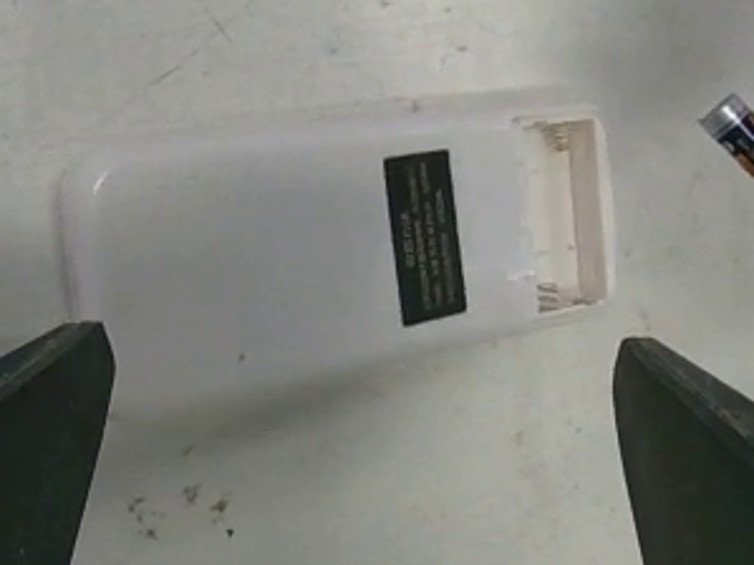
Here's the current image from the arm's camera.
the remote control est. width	54 millimetres
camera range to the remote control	208 millimetres
